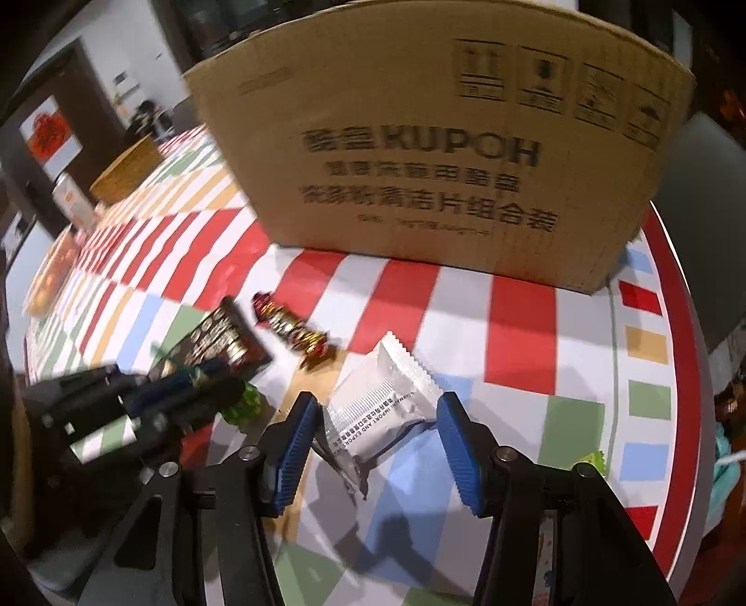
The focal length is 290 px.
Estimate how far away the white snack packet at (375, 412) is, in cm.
13.6
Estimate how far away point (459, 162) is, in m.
0.104
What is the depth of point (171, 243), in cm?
26.2
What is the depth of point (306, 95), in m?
0.090
